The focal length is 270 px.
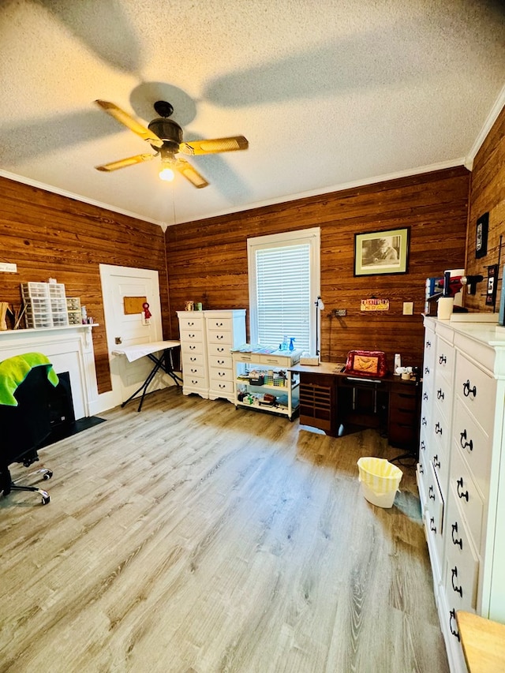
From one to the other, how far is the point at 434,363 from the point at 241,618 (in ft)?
5.49

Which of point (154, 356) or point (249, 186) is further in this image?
point (154, 356)

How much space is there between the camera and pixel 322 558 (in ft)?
5.01

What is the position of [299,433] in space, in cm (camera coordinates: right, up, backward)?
(52, -108, -296)

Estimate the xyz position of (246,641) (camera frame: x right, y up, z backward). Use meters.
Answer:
(-0.03, -1.33, -1.16)

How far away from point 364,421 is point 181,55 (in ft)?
11.0

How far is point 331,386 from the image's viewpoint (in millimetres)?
2812

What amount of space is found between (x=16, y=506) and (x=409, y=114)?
4055mm

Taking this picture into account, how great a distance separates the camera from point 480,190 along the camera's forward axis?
89.1 inches

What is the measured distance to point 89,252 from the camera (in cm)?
349

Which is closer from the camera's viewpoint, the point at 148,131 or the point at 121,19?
the point at 121,19

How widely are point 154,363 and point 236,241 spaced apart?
238 centimetres

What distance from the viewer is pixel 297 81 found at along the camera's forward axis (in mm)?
1607

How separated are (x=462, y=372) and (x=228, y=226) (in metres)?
3.59

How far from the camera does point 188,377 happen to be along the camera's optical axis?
4.18 meters

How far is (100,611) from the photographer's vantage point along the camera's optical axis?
1289 millimetres

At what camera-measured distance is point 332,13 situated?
4.03ft

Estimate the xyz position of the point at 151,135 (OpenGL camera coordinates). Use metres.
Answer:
(-0.66, 1.31, -1.73)

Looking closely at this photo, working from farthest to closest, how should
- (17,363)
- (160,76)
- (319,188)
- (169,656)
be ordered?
(319,188) → (17,363) → (160,76) → (169,656)

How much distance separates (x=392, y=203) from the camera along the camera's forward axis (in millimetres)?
2896

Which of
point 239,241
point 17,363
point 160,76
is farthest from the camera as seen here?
point 239,241

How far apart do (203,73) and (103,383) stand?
356 cm

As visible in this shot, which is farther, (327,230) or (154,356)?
(154,356)
